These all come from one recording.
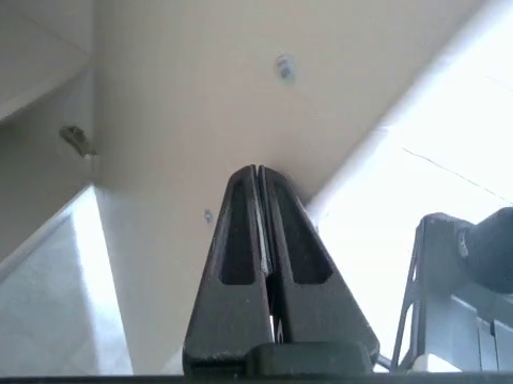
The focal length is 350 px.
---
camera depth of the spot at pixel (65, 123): 55.0 cm
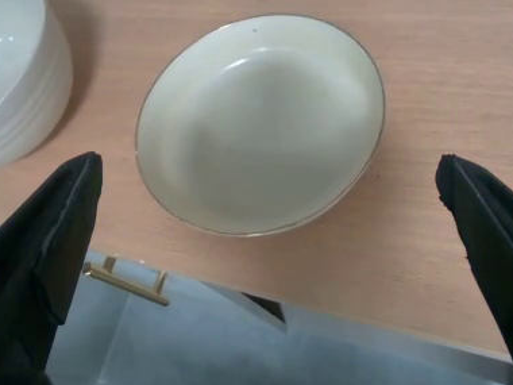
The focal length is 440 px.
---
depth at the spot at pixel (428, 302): 20.3 cm
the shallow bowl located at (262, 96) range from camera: 27.2 cm
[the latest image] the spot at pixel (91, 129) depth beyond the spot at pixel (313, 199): 5.6 cm
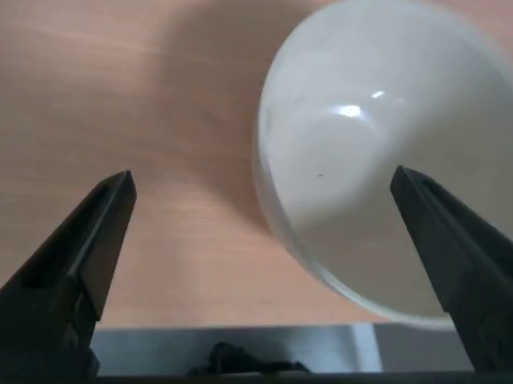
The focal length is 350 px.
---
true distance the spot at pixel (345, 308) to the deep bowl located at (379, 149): 8.7 cm
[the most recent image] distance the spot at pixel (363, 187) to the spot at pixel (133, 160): 11.8 cm
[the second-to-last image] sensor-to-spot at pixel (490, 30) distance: 26.0 cm
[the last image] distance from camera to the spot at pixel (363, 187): 19.0 cm
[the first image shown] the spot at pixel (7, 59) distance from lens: 40.2 cm
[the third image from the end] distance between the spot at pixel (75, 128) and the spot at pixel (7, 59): 15.5 cm
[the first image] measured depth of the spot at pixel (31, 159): 59.7 cm
